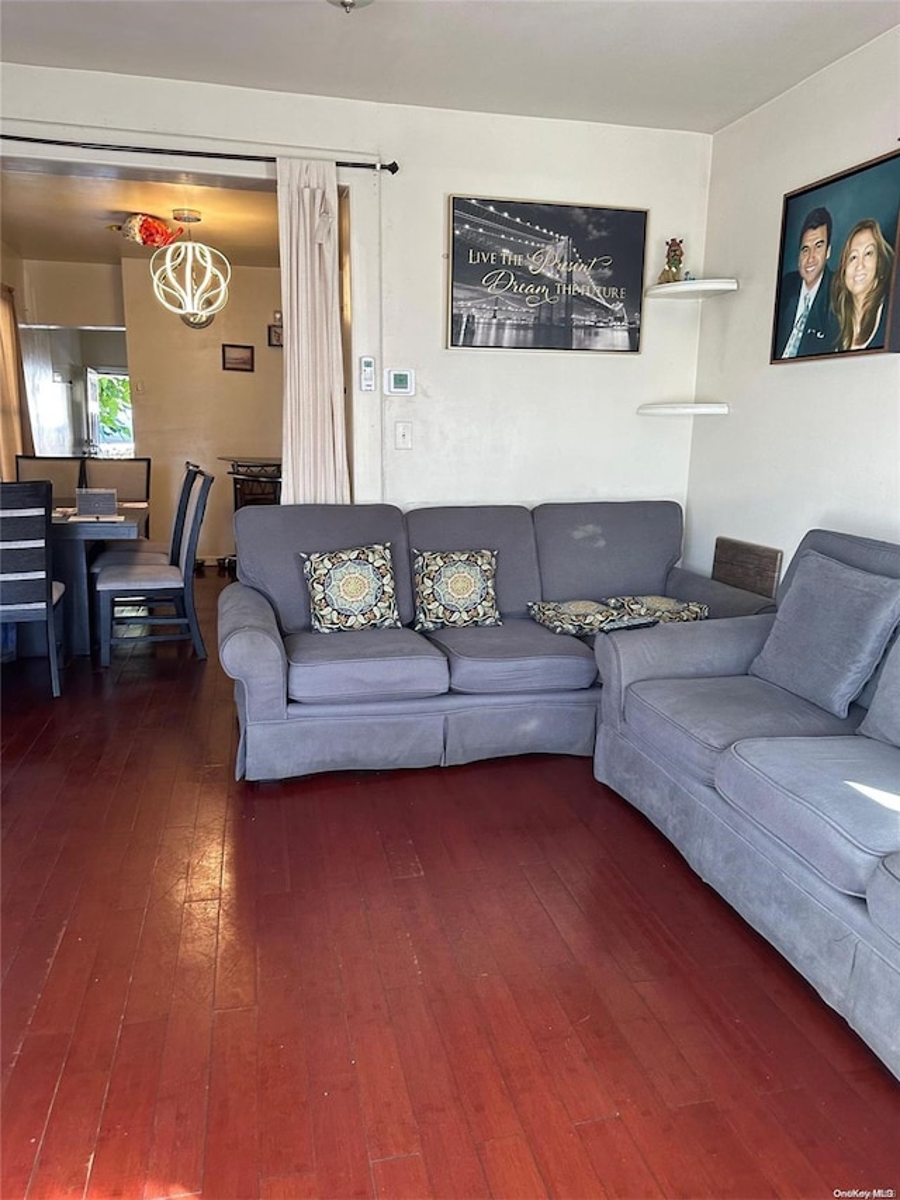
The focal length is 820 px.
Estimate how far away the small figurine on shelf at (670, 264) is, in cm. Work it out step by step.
Opposite edges: (672, 238), (671, 283)
Physical size ≈ 20.7 cm
Apparent size = √((672 − 671)² + (283 − 238)²) = 45 px
Distance from the camera = focal length × physical size / apparent size = 820 × 20.7 / 45 = 377.2 cm
